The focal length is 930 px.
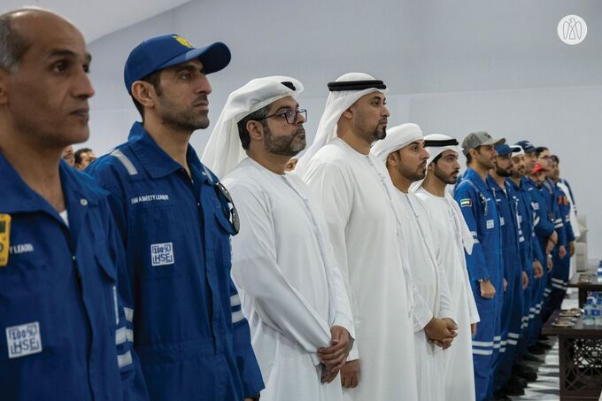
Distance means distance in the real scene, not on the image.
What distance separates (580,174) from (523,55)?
196 centimetres

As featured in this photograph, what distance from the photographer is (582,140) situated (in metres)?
13.6

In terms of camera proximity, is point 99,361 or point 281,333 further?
point 281,333

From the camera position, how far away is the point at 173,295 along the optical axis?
2.34 meters

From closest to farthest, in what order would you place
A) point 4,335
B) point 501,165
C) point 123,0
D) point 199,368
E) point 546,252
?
point 4,335, point 199,368, point 501,165, point 546,252, point 123,0

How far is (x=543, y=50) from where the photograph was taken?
535 inches

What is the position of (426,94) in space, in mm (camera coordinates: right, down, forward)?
(1880, -1594, 13930)

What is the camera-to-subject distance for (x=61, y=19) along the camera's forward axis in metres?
1.88

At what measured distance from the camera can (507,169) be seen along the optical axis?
726cm

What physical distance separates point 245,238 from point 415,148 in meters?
2.08

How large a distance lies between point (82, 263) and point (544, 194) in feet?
30.0

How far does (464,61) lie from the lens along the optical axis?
544 inches

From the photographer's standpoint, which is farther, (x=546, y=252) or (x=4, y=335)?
(x=546, y=252)

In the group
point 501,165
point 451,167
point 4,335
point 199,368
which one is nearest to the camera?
point 4,335

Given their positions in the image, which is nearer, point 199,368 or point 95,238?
point 95,238

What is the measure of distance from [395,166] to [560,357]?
7.80 feet

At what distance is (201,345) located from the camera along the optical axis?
2379mm

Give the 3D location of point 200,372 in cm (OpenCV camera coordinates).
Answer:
(-26, 44, 236)

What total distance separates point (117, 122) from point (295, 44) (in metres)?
3.05

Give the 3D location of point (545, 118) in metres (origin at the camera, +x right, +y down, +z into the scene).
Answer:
(3.59, -1.21, 13.62)

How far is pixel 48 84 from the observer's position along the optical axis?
1.82 metres

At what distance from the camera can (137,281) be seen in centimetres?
233

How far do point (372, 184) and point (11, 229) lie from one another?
247 centimetres
